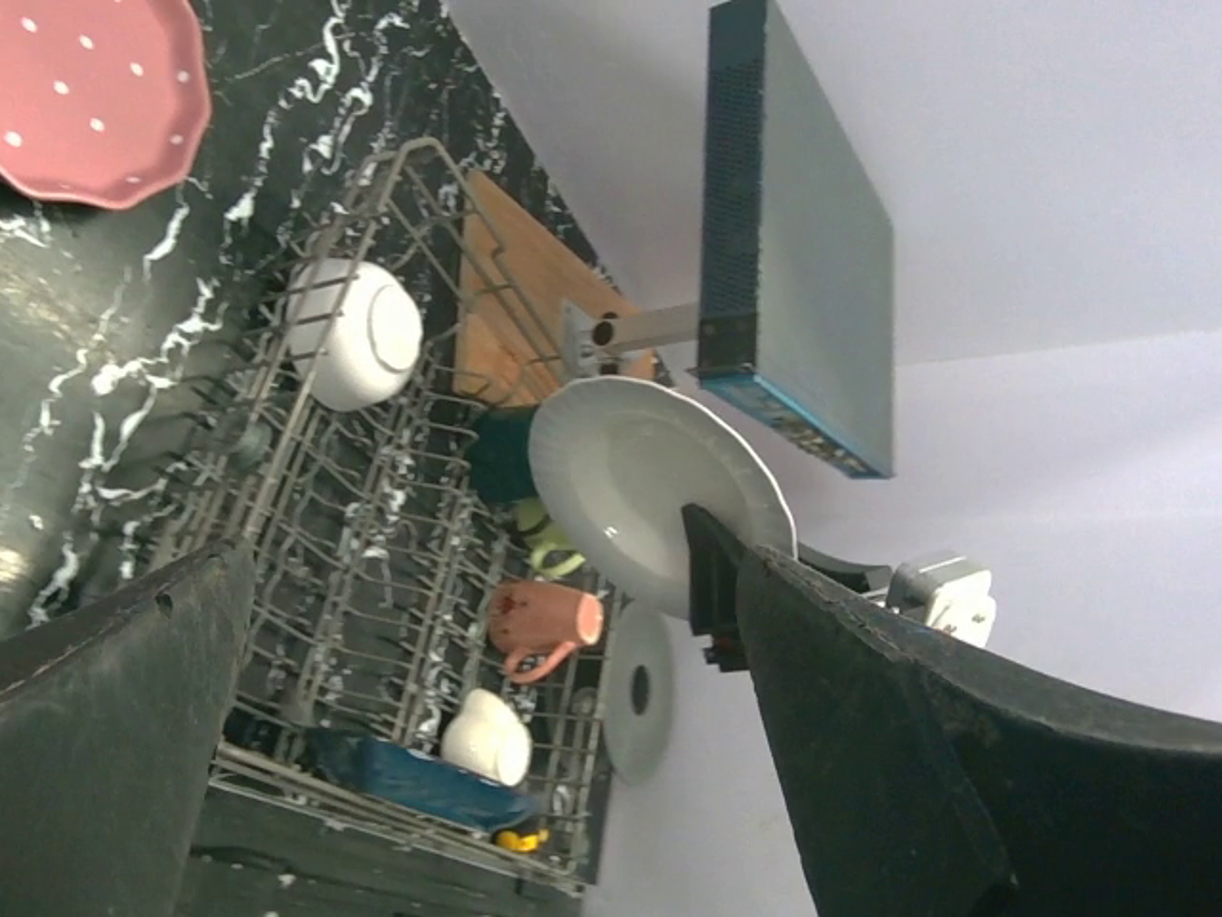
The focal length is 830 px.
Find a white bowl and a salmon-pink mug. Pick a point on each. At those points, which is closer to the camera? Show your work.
White bowl: pixel (365, 362), depth ~ 56.5 cm
Salmon-pink mug: pixel (545, 612), depth ~ 74.2 cm
Comparison: 56.5 < 74.2
Answer: white bowl
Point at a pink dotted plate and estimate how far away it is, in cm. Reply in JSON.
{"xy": [56, 85], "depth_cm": 44.2}
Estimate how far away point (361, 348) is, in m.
0.56
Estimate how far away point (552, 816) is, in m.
0.83
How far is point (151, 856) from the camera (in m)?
0.11
